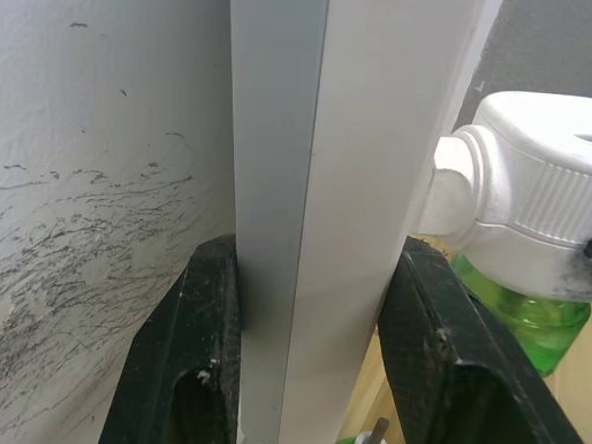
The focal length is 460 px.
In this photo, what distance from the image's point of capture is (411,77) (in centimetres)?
5.9

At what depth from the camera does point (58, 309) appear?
0.088m

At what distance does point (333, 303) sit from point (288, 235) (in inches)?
0.67

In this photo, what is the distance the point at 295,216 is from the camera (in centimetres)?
6.9

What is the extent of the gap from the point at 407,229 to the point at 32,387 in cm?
8.1

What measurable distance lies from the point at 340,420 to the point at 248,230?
0.062 meters

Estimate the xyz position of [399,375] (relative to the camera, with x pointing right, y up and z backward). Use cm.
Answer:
(1.7, -2.5, -7.6)

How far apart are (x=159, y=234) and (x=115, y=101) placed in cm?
3.8

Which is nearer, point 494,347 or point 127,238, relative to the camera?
point 494,347

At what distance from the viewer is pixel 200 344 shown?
63mm

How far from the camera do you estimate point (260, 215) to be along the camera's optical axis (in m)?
0.071

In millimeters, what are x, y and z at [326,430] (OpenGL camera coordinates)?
(7, -51, -112)

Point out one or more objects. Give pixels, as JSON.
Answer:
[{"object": "green liquid bottle", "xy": [528, 315]}]

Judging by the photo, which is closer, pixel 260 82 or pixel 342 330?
pixel 260 82

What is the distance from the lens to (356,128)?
0.061 meters

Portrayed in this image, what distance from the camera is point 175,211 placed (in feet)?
0.358

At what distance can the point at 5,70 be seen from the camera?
0.059 metres
